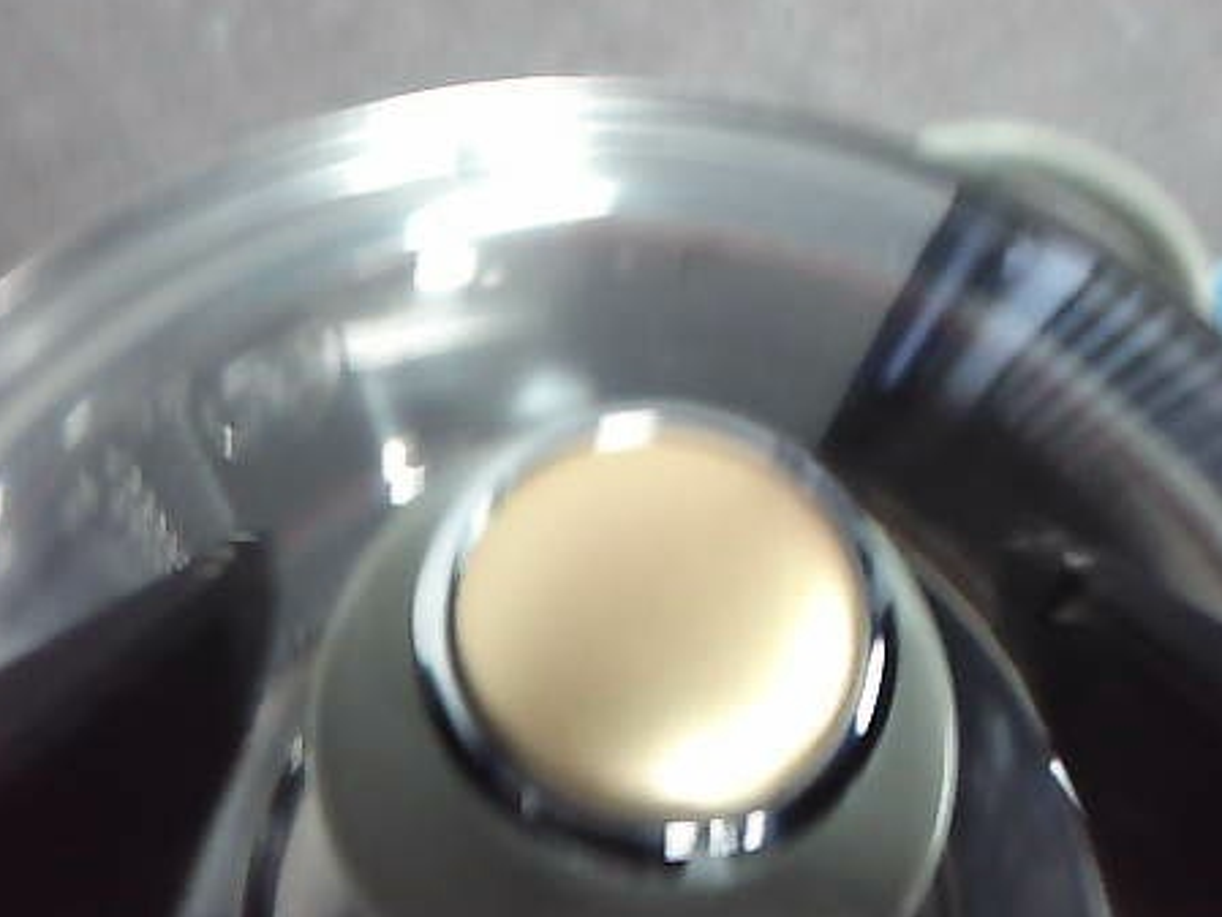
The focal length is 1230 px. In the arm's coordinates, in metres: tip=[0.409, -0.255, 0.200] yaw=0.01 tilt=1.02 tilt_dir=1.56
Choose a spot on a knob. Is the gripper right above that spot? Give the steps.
Knob: at (662, 643)
Where the gripper would land: (639, 564)
Error right in the picture ~ 0.002 m
Error up in the picture ~ -0.013 m
Picture right, in the arm's axes = (cos(yaw), sin(yaw)) = (cos(0.01), sin(0.01)) = (1.000, 0.010)
Picture up, in the arm's axes = (-sin(yaw), cos(yaw)) = (-0.010, 1.000)
Move = error right * picture right + error up * picture up = 0.002 * (1.000, 0.010) + (-0.013) * (-0.010, 1.000) = (0.002, -0.013) m
Target = tip + move = (0.409, -0.255) + (0.002, -0.013) = (0.411, -0.268) m
Distance to move = sqrt(0.002**2 + (-0.013)**2) = 0.013 m
Lined up (within 0.02 m)? 0.013 < 0.02, so yes
